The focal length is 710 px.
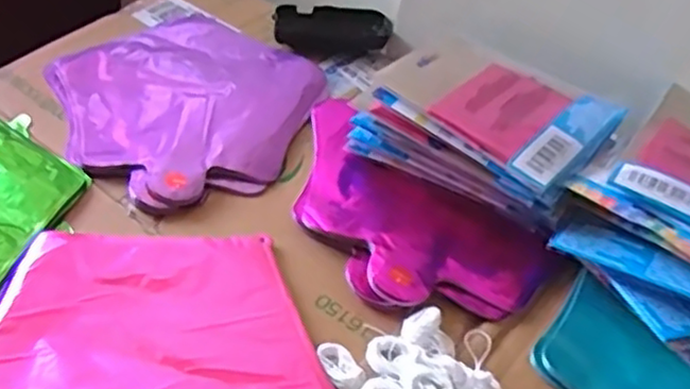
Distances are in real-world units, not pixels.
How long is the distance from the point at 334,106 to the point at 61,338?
0.34m

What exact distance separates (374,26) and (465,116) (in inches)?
9.56

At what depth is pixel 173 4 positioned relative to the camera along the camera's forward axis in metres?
0.75

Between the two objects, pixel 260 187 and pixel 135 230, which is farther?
pixel 260 187

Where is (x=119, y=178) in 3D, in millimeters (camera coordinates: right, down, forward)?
(-180, -14, 541)

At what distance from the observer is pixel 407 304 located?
19.39 inches

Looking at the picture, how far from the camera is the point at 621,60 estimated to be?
0.71 meters

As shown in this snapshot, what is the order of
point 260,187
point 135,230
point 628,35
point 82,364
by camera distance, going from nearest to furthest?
point 82,364
point 135,230
point 260,187
point 628,35

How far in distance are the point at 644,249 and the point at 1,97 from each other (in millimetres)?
516

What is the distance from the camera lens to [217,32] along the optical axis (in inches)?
28.11

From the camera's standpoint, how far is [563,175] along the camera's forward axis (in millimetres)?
533

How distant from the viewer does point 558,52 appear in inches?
27.97

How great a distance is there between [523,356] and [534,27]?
0.33m

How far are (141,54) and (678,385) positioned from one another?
0.50 m

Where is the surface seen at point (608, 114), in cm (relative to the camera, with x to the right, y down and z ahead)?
(18.4, -5.7, 57.6)

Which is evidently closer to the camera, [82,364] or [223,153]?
[82,364]

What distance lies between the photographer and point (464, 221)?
55.5cm

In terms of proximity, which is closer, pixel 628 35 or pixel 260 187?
pixel 260 187

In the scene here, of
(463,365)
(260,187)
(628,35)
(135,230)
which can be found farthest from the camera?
(628,35)

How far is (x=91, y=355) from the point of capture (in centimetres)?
41.5

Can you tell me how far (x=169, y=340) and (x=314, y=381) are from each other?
0.308ft

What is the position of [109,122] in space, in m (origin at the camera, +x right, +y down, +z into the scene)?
(-0.204, -0.063, 0.588)

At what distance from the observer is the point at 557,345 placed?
1.624 feet
